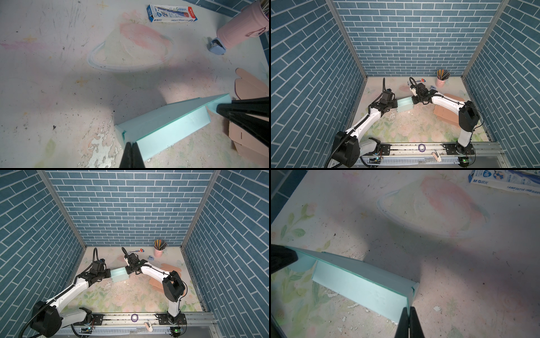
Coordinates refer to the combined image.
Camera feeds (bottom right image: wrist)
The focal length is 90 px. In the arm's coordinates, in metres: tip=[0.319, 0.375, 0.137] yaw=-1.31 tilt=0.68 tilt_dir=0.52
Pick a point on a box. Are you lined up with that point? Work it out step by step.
Box: at (361, 284)
Spot straight below the gripper: (417, 292)
Gap right in the picture ≈ -0.061 m
Gap up in the picture ≈ 0.024 m
Picture right, in the arm's axes = (cos(yaw), sin(yaw)) = (cos(-1.31), sin(-1.31)) = (0.258, -0.966)
Picture up, in the arm's axes = (-sin(yaw), cos(yaw)) = (0.966, 0.258)
Move = gap right · picture right + gap up · picture up = -0.061 · (0.258, -0.966) + 0.024 · (0.966, 0.258) = (0.007, 0.065) m
Goal = tip + move = (0.319, 0.375) + (0.007, 0.065) = (0.326, 0.440) m
Length of the move = √(0.007² + 0.065²) = 0.065 m
Lined up (within 0.02 m)? 0.065 ≥ 0.02, so no
